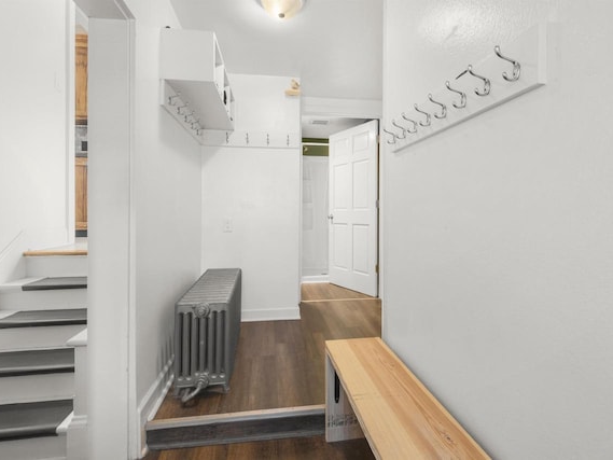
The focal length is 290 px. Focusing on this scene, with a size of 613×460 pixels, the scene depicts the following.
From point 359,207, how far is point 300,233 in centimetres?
113

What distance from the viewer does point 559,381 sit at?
0.58 m

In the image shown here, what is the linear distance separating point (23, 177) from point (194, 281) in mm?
1424

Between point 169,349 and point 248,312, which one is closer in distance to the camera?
point 169,349

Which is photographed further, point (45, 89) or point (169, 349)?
point (45, 89)

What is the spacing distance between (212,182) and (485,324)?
102 inches

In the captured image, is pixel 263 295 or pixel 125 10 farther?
pixel 263 295

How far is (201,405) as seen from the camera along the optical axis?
1.62 meters

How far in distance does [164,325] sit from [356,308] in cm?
202

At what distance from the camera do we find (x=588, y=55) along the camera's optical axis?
52 cm

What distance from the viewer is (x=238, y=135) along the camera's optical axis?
113 inches

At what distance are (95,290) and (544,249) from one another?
1.66m

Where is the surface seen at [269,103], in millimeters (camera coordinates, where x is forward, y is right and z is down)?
(2918, -363, -1260)

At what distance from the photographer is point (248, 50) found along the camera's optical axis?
8.18ft

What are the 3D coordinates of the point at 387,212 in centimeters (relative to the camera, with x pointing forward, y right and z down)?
(146, 41, -9)

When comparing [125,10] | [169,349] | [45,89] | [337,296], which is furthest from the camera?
[337,296]

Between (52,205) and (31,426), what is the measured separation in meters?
1.75

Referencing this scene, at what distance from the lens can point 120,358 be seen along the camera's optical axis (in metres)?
1.36

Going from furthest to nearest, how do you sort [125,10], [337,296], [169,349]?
[337,296], [169,349], [125,10]

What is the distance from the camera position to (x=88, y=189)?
1341 millimetres

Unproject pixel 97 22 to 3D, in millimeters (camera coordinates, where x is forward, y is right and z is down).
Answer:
(1329, -938, -935)

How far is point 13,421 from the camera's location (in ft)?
4.73

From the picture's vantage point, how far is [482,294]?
79cm
